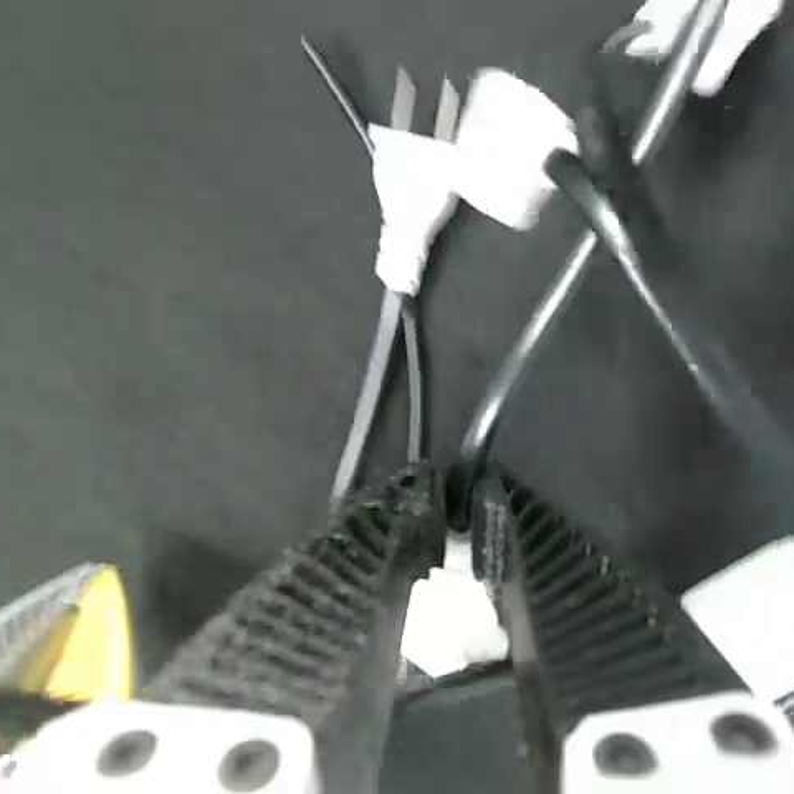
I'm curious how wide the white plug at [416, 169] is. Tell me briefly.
It's about 0.8 in across.
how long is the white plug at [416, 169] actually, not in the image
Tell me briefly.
Probably 1.7 in.
